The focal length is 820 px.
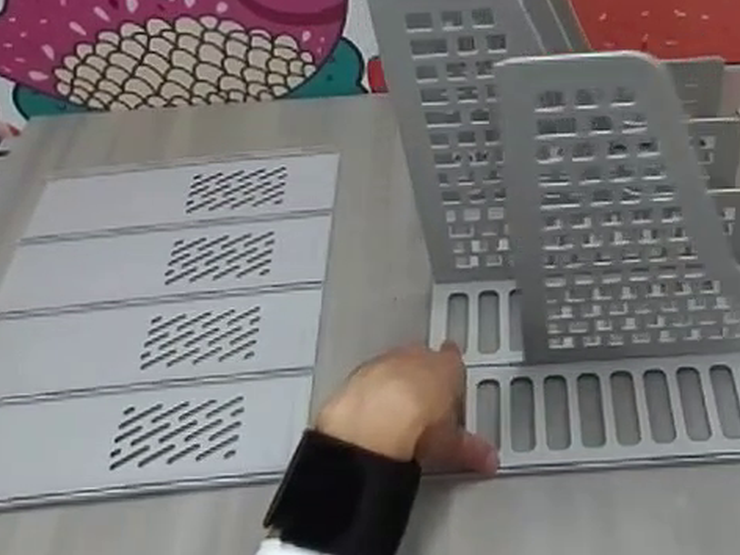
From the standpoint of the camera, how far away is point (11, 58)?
0.86 metres

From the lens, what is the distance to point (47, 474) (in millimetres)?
625

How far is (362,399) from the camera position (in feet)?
1.50

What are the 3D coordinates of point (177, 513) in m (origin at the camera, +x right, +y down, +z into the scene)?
(-0.119, 0.151, 0.586)

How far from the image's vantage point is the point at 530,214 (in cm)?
47.0

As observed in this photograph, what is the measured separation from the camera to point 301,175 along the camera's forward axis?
77.3 centimetres

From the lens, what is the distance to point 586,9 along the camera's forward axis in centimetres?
72.7

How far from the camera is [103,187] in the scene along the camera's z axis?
802mm

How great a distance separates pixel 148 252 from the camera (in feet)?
2.43

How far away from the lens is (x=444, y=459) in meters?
0.52
